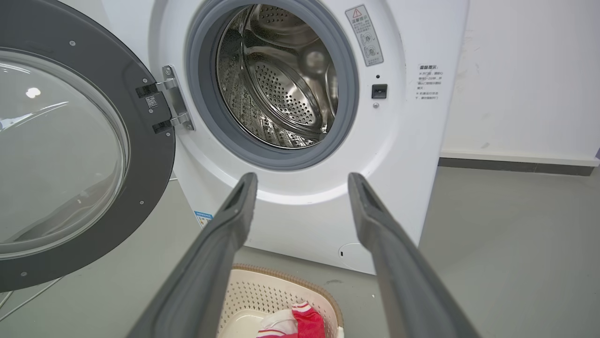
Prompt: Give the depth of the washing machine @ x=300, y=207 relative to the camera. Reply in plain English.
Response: Seen from the camera, the washing machine @ x=300, y=207 lies at a depth of 52.7 centimeters.

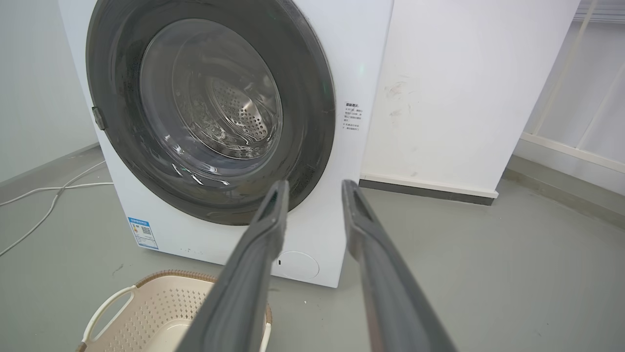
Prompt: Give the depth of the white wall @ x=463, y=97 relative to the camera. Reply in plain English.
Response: Seen from the camera, the white wall @ x=463, y=97 lies at a depth of 88.8 centimeters.

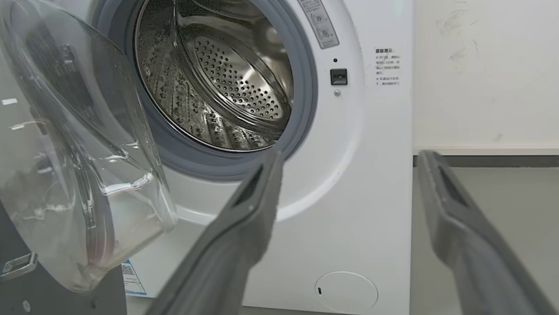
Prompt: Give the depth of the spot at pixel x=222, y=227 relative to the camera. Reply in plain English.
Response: Seen from the camera, the spot at pixel x=222, y=227 lies at a depth of 9.1 centimeters.

